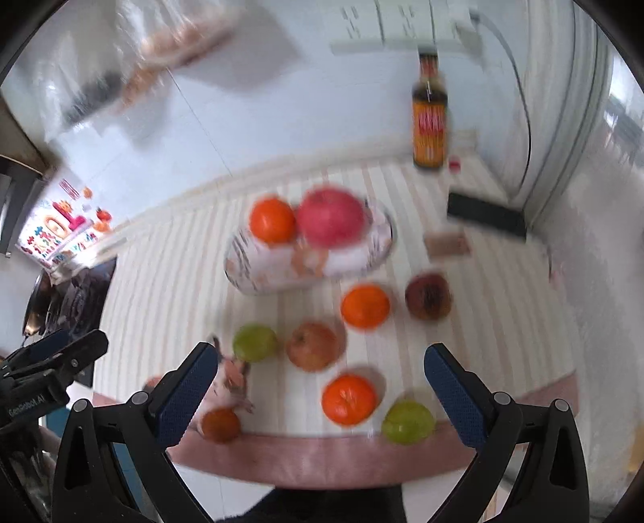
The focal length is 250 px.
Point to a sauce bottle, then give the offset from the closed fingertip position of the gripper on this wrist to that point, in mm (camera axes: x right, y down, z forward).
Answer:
[430,121], offset (184, -292, 205)

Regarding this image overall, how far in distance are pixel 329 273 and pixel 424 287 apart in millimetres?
146

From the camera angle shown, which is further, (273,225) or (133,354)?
(133,354)

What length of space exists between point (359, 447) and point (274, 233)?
32.5 centimetres

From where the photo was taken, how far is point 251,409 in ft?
1.01

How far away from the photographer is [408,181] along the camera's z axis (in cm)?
43.9

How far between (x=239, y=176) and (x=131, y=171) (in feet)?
0.91

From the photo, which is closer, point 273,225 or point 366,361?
point 366,361

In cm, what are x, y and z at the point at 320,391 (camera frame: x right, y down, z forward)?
(0.1, 15.6, 30.4)

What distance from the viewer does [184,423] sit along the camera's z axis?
7.0 cm

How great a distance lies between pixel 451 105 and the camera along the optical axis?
14.13 inches

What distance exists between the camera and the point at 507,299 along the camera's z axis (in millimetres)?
294

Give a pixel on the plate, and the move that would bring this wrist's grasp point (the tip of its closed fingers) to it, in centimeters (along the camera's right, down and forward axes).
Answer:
(258,278), offset (-10.2, -2.8, 27.0)

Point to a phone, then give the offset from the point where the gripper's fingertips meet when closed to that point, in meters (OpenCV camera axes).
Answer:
(485, 215), offset (0.286, -0.136, 0.228)

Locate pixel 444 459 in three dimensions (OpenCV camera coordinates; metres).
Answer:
(0.157, 0.236, 0.220)

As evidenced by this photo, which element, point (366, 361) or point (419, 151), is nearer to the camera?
point (366, 361)

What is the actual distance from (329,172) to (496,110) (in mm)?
408

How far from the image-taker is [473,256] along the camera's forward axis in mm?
339

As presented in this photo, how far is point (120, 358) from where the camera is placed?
402 mm

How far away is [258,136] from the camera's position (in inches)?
16.74
